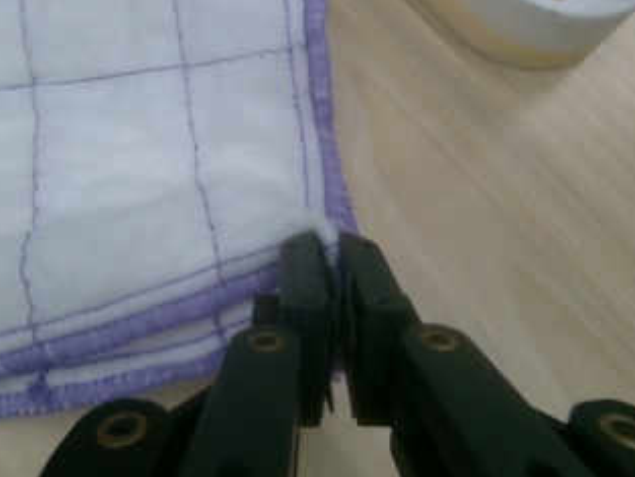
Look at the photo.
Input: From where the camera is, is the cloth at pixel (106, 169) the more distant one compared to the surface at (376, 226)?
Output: No
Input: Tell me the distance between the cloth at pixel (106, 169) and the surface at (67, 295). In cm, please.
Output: 3.8 centimetres
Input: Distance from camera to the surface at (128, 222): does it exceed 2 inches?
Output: Yes
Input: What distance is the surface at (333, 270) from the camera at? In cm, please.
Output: 9.7 centimetres
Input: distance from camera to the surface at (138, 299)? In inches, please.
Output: 3.9 inches
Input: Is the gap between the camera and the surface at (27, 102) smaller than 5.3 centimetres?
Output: No
